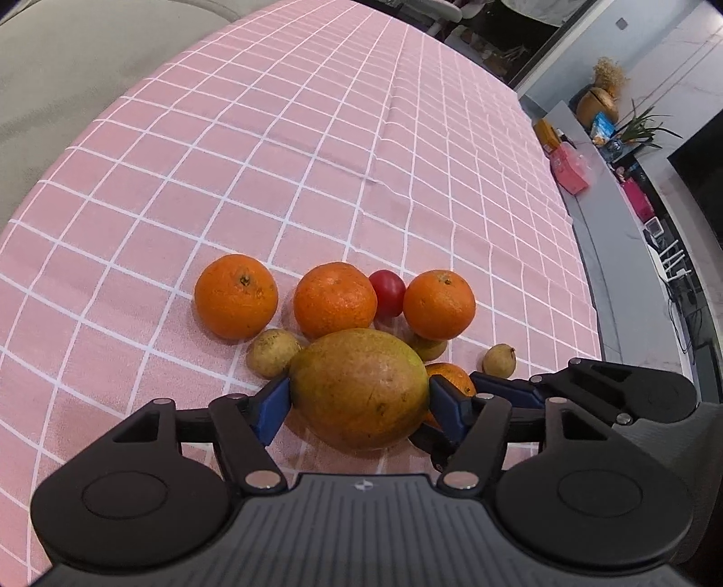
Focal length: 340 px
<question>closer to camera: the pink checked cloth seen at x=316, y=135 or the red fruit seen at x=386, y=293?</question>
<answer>Between the pink checked cloth seen at x=316, y=135 and the red fruit seen at x=386, y=293, the lens is nearest to the red fruit.</answer>
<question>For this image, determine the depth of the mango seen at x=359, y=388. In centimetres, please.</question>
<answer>The range from the camera to the mango seen at x=359, y=388 is 13.4 cm.</answer>
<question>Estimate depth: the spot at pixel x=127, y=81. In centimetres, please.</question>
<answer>Along the camera's viewing axis, the spot at pixel x=127, y=81 is 23.2 cm out.</answer>
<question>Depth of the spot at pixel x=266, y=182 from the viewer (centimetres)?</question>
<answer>Seen from the camera, the spot at pixel x=266, y=182 lies at a depth of 23.3 cm.</answer>
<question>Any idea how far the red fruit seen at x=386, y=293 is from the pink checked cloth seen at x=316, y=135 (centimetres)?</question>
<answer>The direct distance between the red fruit seen at x=386, y=293 and the pink checked cloth seen at x=316, y=135 works out to 17.4 cm.</answer>
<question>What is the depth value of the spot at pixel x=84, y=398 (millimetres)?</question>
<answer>The z-distance from the camera to the spot at pixel x=84, y=398 is 124 mm.</answer>
